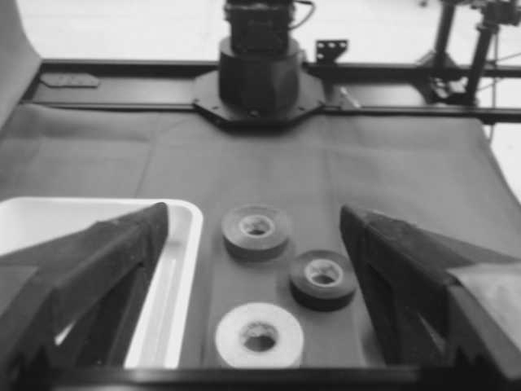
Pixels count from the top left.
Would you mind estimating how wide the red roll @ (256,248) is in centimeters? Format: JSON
{"answer_cm": 7.3}
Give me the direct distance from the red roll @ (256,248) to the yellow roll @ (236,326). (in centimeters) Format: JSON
{"answer_cm": 10.5}
